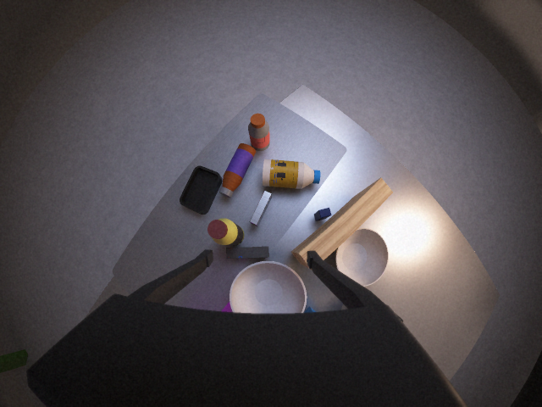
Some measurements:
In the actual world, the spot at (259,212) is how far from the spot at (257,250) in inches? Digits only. 3
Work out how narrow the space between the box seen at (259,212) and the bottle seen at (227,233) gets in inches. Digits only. 1
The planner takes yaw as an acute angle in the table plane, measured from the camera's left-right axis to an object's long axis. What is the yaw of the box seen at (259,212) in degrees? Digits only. 65
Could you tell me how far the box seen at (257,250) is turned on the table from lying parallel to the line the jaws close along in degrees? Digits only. 3
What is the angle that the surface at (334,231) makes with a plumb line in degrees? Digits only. 89
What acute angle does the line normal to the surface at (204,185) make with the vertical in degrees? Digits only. 0
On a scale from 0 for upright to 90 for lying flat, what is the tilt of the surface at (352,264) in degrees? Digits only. 90
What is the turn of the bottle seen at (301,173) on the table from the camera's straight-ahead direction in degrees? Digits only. 82
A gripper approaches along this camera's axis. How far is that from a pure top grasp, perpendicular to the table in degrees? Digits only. 12
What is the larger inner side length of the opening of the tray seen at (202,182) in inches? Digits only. 4
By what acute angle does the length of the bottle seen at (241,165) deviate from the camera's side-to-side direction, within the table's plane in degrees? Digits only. 67
